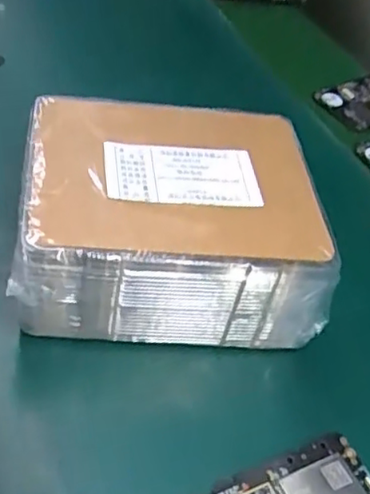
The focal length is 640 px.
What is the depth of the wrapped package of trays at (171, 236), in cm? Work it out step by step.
Opposite edges: (13, 255), (339, 255)
Actual span ≈ 20.4 cm
Span in the image = 339 - 13 = 326 px
Distance = focal length * actual span / span in the image = 640 * 20.4 / 326 = 40.0 cm
